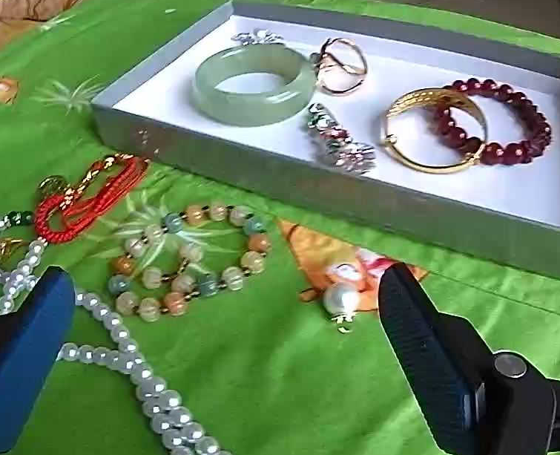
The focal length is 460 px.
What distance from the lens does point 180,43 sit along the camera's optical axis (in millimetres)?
298

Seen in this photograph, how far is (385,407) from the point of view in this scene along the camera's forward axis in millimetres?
155

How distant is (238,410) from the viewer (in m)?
0.16

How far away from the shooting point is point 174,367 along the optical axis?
16.9 cm

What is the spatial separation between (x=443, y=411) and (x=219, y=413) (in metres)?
0.10

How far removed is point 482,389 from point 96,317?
154 millimetres

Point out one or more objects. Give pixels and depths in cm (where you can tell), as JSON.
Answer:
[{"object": "loose pearl earring", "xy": [341, 298], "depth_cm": 17.6}, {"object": "gold bangle", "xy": [411, 154]}, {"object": "red cord pendant", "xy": [92, 200]}, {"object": "silver chain", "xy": [339, 139]}, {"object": "multicoloured bead bracelet", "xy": [188, 258]}, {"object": "jade bangle", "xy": [252, 83]}]

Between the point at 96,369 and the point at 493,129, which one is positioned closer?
the point at 96,369

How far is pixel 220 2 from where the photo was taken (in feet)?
1.35

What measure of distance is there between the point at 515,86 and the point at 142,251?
10.53 inches

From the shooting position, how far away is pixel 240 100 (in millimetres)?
253

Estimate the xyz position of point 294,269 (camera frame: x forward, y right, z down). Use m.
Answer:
(0.198, 0.007, 0.018)

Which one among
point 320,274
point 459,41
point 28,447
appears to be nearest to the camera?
point 28,447

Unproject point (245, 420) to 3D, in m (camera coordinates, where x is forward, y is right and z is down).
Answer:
(0.154, -0.011, 0.070)

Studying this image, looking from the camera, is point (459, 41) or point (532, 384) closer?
point (532, 384)

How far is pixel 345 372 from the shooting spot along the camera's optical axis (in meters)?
0.17

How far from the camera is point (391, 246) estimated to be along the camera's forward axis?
0.20m
